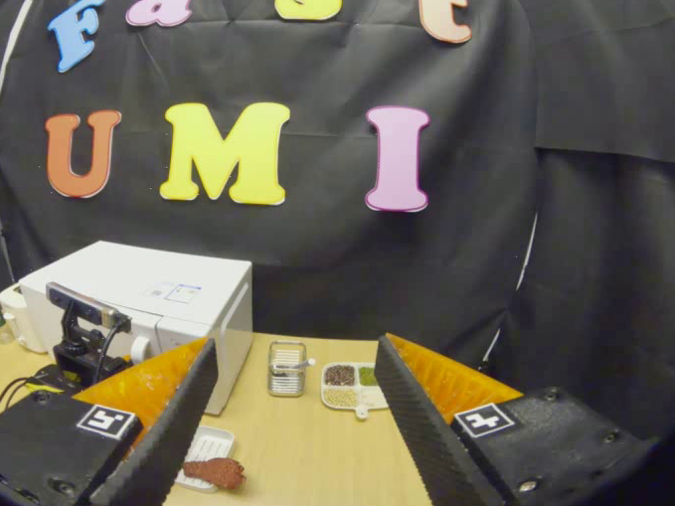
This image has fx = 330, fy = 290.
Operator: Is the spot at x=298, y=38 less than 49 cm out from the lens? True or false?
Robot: False
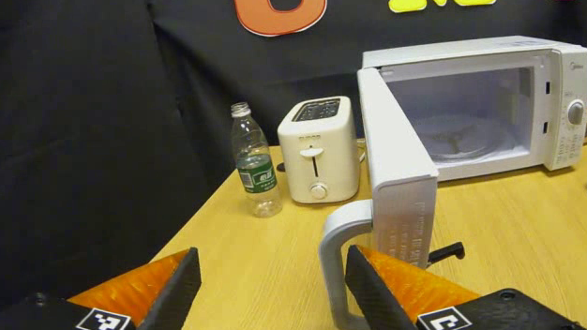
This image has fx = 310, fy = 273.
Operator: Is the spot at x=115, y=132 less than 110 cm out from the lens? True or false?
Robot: True
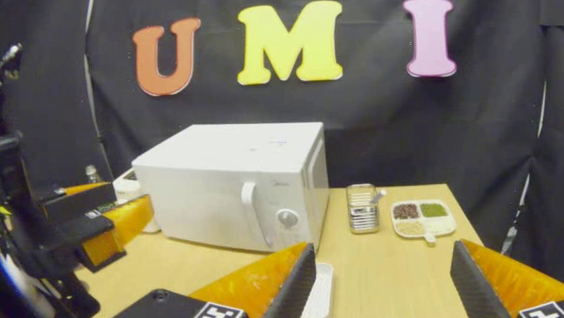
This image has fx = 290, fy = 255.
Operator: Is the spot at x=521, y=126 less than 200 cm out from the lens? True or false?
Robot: True
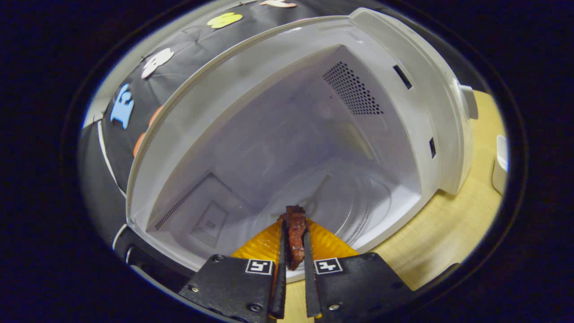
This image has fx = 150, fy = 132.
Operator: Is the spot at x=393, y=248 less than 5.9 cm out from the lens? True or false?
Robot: False
